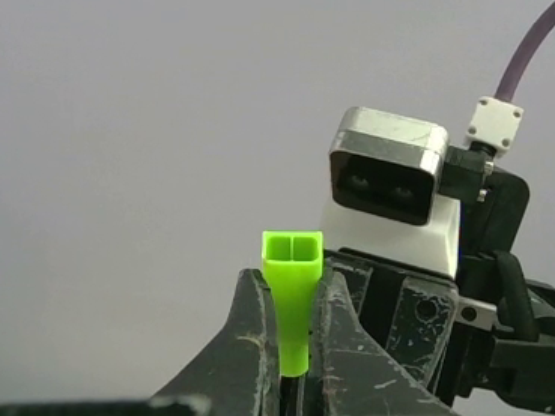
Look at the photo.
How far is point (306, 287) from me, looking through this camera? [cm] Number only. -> 13.1
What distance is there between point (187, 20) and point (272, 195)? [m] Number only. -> 0.208
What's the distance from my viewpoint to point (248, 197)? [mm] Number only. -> 721
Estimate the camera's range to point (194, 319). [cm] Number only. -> 76.0
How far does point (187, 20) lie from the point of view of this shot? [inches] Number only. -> 26.9
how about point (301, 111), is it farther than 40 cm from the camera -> yes
